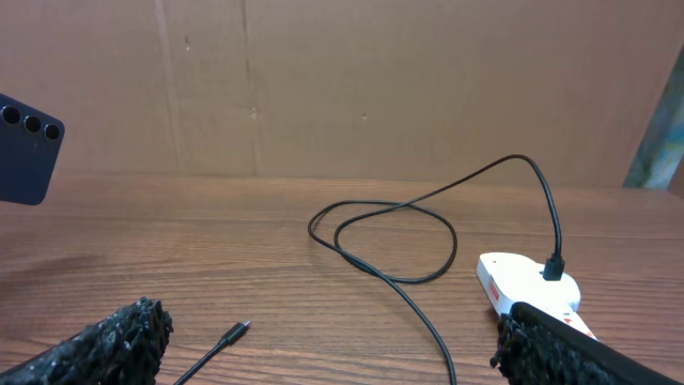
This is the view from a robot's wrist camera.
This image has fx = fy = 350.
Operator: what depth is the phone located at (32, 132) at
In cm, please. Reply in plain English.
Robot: Depth: 27.6 cm.
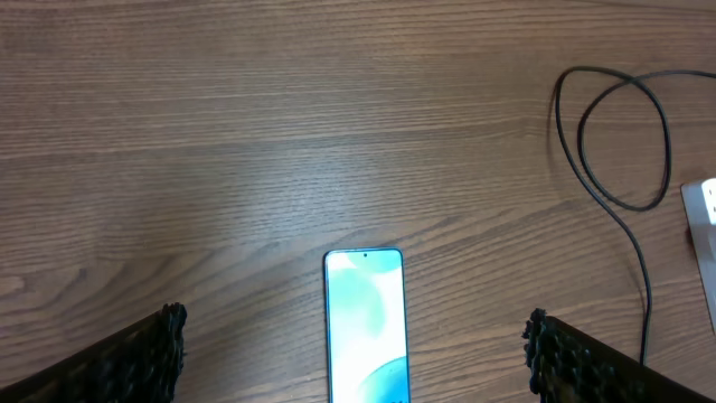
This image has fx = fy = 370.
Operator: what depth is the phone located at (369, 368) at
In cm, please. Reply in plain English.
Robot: Depth: 32.8 cm.
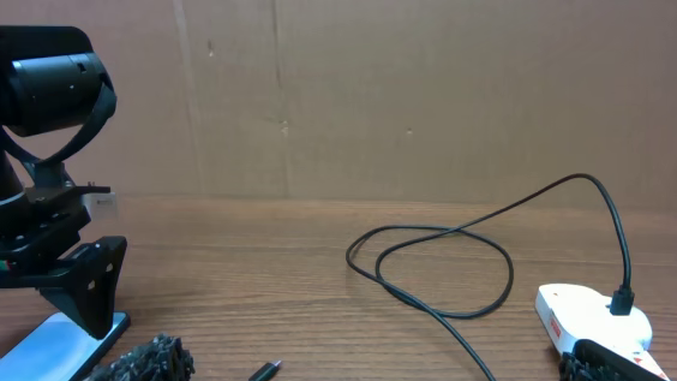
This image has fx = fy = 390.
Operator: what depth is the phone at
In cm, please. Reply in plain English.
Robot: Depth: 32.0 cm.
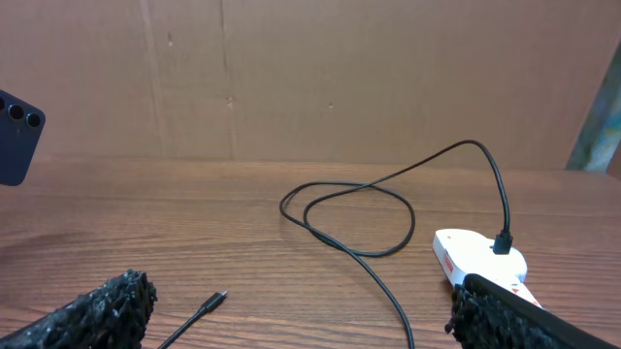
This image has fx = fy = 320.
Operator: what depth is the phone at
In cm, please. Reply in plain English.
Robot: Depth: 30.3 cm.
